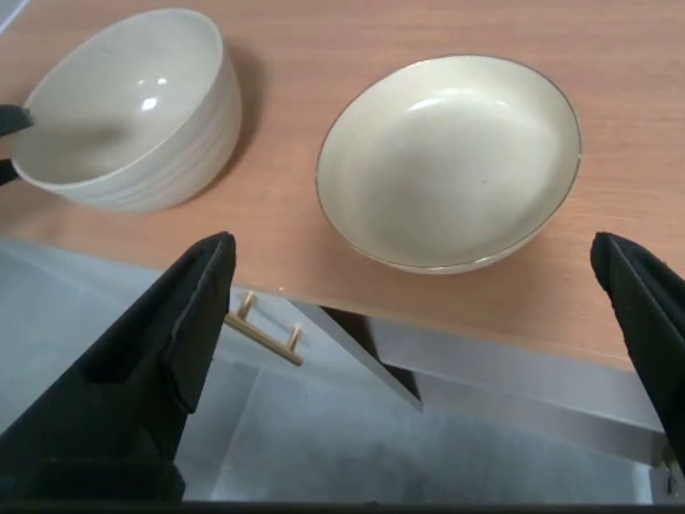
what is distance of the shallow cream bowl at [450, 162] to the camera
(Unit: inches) Close to 11.5 in.
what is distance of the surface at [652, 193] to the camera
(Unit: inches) Close to 9.5 in.
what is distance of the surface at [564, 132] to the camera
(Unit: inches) Close to 10.1 in.
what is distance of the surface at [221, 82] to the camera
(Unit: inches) Close to 11.3 in.
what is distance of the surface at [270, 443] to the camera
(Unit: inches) Close to 41.6 in.
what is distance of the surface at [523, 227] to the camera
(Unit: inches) Close to 9.8 in.
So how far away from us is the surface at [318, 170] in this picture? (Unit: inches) Looks like 11.4 in.
